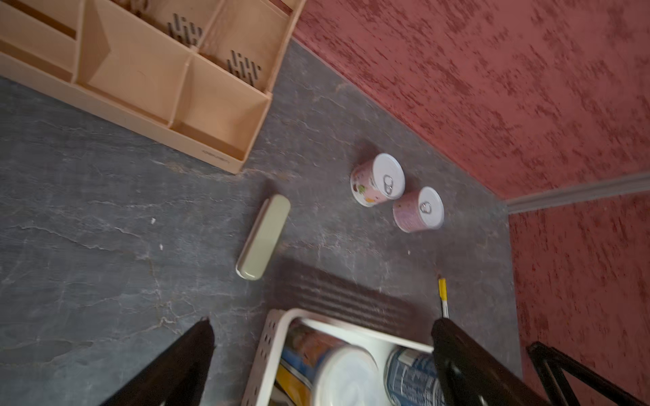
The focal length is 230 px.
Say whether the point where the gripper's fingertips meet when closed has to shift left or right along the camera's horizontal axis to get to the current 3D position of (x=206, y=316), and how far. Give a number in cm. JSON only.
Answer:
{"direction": "left", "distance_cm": 13.5}

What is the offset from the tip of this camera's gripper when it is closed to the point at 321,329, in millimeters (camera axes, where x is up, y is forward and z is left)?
(-95, 181, 1)

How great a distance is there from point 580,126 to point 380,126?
0.43 meters

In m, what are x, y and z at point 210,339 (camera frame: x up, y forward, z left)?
(-0.053, 0.093, 0.046)

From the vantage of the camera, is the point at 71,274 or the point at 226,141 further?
the point at 226,141

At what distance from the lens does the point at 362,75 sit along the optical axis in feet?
1.64

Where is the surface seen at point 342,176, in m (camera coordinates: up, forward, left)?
(0.043, 0.415, -0.035)

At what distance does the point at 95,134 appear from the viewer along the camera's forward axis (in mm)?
247

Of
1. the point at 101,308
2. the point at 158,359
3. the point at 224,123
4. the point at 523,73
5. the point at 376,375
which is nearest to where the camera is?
the point at 158,359

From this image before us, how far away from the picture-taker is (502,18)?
14.14 inches

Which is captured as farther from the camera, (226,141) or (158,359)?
(226,141)

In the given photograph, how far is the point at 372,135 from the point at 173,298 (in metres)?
0.42

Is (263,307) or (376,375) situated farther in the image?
(263,307)

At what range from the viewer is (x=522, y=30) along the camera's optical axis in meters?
0.37

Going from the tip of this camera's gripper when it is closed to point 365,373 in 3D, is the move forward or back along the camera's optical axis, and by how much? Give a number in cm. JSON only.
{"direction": "forward", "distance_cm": 9.6}

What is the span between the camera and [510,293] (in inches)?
25.41

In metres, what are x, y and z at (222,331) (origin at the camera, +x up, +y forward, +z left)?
(-0.143, 0.269, 0.118)

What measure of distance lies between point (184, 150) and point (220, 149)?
42 millimetres

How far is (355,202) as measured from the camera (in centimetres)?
41.8

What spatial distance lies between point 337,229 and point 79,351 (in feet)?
1.03

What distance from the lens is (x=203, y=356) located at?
8.8 cm

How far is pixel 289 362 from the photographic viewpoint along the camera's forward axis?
22.0 cm

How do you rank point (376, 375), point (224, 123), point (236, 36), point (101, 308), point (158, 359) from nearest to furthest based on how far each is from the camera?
point (158, 359) < point (376, 375) < point (101, 308) < point (224, 123) < point (236, 36)

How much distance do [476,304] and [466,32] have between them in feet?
1.78

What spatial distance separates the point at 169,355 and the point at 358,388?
167mm

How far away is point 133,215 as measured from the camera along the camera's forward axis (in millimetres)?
250

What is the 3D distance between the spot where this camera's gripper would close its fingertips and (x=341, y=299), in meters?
0.28
